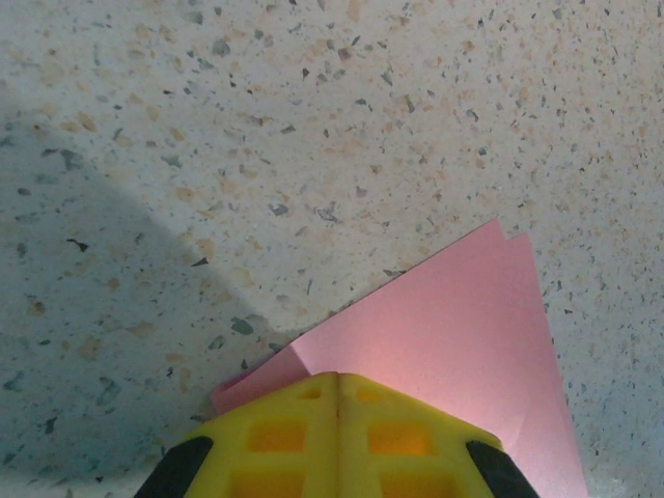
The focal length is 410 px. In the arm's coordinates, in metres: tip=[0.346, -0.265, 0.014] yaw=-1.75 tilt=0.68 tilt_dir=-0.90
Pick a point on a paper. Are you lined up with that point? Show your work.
Paper: pixel (452, 334)
Going straight down, the gripper lands at: (331, 393)
Offset right in the picture ≈ 0.038 m
Offset up in the picture ≈ 0.011 m
Picture right, in the arm's axes = (cos(yaw), sin(yaw)) = (cos(-1.75), sin(-1.75)) = (-0.178, -0.984)
Picture up, in the arm's axes = (-sin(yaw), cos(yaw)) = (0.984, -0.178)
Move = offset right × picture right + offset up × picture up = 0.038 × (-0.178, -0.984) + 0.011 × (0.984, -0.178) = (0.004, -0.039) m
Target = tip + move = (0.346, -0.265) + (0.004, -0.039) = (0.350, -0.304) m
Length of the move = √(0.004² + (-0.039)²) = 0.039 m
Lined up (within 0.02 m)? 0.039 ≥ 0.02, so no
